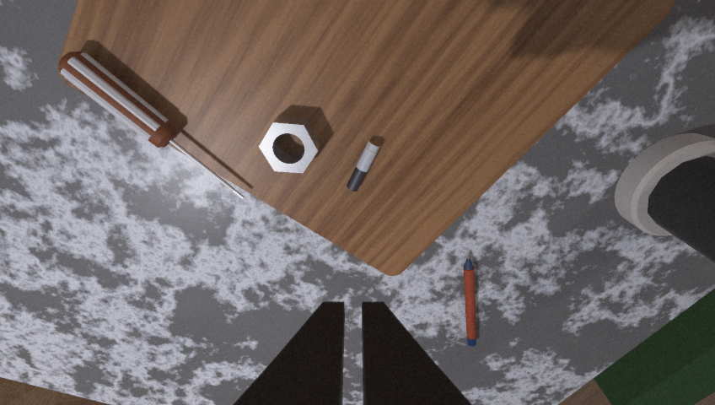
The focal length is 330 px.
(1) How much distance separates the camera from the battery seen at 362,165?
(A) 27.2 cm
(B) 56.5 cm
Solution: (A) 27.2 cm
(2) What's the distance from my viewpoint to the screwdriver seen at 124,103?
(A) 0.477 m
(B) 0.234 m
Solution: (B) 0.234 m
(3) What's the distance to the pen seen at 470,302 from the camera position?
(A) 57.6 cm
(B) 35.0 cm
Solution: (B) 35.0 cm
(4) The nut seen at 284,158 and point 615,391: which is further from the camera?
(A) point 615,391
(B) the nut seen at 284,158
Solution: (A) point 615,391
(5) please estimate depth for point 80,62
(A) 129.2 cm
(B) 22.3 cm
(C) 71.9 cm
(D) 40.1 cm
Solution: (B) 22.3 cm
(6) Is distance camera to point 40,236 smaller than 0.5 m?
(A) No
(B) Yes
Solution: (B) Yes
